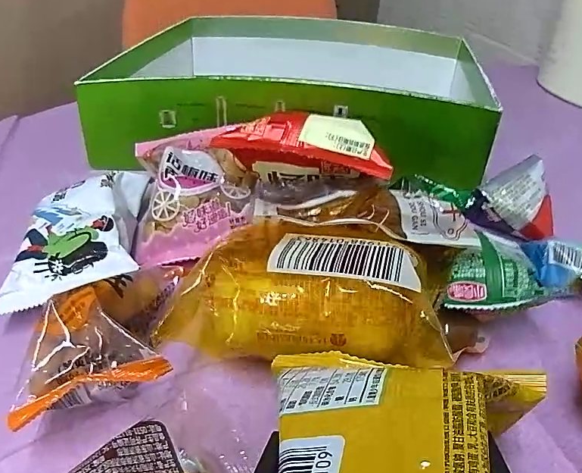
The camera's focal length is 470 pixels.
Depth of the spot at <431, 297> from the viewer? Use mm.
approximately 166 millimetres

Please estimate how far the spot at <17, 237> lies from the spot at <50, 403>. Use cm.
approximately 15.8 centimetres

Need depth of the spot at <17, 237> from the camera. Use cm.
approximately 26.4 centimetres

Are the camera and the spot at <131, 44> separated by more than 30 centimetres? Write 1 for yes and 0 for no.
1

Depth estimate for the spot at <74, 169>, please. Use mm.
approximately 329 millimetres

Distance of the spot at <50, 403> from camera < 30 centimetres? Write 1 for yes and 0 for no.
1

